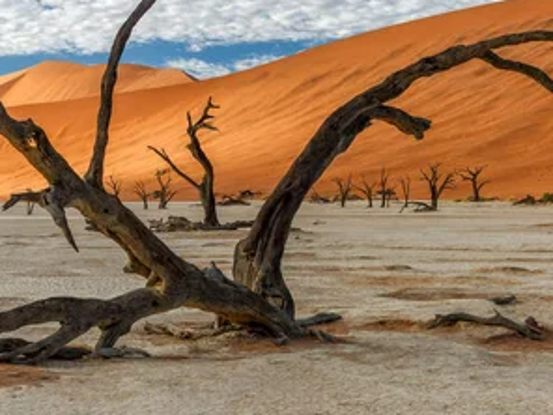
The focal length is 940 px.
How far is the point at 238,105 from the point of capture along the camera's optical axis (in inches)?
3033

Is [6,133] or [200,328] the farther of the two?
[200,328]

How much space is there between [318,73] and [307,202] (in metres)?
35.9

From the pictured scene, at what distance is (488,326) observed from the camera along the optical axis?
679 centimetres

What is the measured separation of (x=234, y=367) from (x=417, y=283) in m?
5.07

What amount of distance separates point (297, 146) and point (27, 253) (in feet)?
150

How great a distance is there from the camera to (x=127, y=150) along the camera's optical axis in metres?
74.5

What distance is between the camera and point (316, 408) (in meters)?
4.45

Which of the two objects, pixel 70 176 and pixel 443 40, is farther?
pixel 443 40

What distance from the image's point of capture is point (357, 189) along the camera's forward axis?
45346 mm

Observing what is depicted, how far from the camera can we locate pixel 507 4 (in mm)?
77952

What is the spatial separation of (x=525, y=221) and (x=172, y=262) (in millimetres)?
19779

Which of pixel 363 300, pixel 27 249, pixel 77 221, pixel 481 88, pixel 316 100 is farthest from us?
pixel 316 100

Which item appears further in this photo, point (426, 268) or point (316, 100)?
point (316, 100)

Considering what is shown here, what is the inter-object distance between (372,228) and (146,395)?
17.1m

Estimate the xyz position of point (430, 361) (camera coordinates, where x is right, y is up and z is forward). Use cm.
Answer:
(91, -91, 564)

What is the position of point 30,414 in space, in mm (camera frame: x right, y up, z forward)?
(-1117, -937, 4261)

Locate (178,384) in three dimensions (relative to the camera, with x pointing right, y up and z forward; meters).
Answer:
(-0.51, -0.92, 4.93)

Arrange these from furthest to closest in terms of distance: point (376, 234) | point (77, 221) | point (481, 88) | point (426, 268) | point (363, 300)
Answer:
point (481, 88) > point (77, 221) > point (376, 234) > point (426, 268) > point (363, 300)

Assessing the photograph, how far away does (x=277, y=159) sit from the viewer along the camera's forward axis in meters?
57.4

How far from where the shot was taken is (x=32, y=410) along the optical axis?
4.34 metres

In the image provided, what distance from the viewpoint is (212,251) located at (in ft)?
49.0

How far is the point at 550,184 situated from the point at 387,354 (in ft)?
131
